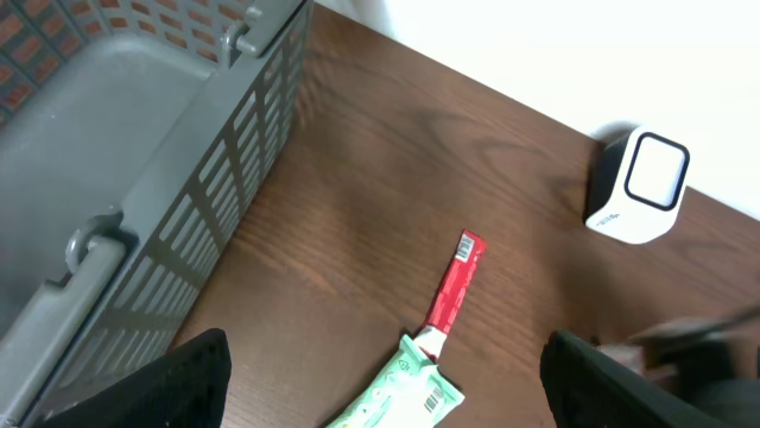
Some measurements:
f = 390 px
| the pale green pouch at 410,397 offset left or right of the jaws | 2.7 cm to the right |
| remaining gripper advance to the pale green pouch at 410,397 | 18.3 cm |
